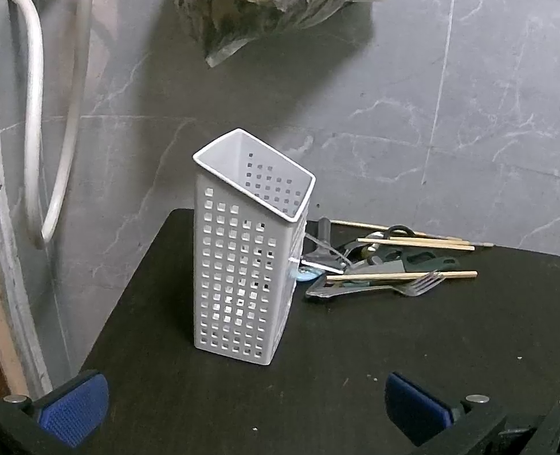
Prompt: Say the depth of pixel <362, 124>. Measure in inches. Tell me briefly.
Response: Along the camera's viewing axis, pixel <362, 124> is 23.5 inches out.

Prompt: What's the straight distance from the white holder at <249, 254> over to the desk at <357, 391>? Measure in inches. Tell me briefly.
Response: The estimated distance from the desk at <357, 391> to the white holder at <249, 254> is 5.9 inches.

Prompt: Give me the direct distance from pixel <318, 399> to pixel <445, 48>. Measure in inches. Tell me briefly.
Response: The direct distance between pixel <318, 399> and pixel <445, 48> works out to 19.7 inches.

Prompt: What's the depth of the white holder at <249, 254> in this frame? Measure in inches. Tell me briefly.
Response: From the lens, the white holder at <249, 254> is about 12.4 inches away.

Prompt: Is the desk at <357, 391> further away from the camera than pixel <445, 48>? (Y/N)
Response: N

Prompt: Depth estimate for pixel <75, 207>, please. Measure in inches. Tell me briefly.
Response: From where the picture was taken, pixel <75, 207> is about 25.7 inches away.

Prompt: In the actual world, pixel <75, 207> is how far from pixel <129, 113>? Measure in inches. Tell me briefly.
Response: The distance separating pixel <75, 207> and pixel <129, 113> is roughly 7.4 inches.

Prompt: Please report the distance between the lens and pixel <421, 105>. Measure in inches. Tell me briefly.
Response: The distance between the lens and pixel <421, 105> is 23.0 inches.

